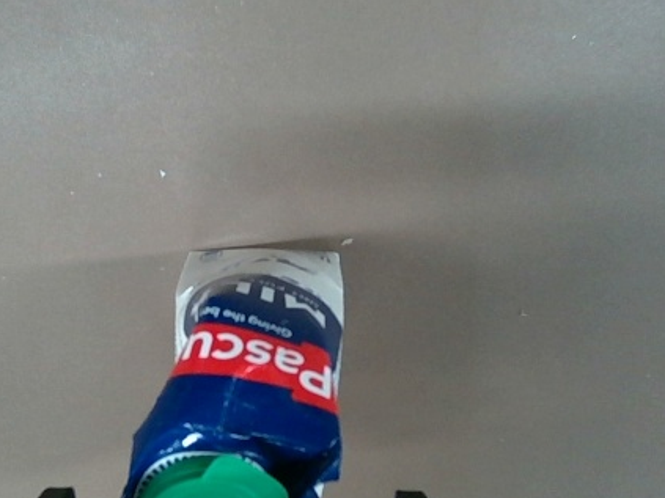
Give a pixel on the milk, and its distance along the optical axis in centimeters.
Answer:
[236, 453], 12.8 centimeters

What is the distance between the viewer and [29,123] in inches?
10.95

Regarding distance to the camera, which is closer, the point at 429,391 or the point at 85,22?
the point at 85,22

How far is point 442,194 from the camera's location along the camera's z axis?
0.31 metres

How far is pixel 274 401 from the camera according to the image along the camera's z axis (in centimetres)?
13.7

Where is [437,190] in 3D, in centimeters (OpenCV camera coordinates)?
(5.0, -2.8, 30.6)

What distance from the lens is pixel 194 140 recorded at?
0.29m

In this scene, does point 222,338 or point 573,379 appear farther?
point 573,379

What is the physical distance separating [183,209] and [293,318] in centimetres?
14.7

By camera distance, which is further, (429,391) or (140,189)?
(429,391)

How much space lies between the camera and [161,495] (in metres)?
0.12

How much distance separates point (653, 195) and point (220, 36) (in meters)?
0.22

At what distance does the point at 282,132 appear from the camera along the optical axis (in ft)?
0.96

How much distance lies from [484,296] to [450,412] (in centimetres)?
6.8

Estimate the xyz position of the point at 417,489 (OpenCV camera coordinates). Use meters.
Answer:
(0.049, 0.139, 0.346)

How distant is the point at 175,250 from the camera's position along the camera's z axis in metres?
0.30

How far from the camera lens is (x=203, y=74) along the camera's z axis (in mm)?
282

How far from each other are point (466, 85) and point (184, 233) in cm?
15.0
